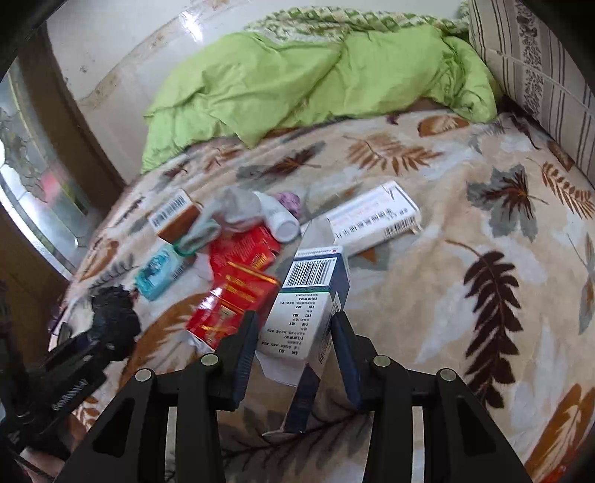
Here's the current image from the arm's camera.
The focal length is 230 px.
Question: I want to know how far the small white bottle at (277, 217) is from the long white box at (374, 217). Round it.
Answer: roughly 9 centimetres

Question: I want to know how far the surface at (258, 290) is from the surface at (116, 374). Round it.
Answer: roughly 21 centimetres

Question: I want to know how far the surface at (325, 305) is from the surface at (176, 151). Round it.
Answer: roughly 66 centimetres

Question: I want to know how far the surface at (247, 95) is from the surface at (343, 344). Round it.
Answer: roughly 53 centimetres

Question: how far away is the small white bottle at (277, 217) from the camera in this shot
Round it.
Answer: roughly 23 centimetres

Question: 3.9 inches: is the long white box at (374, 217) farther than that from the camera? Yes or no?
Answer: yes

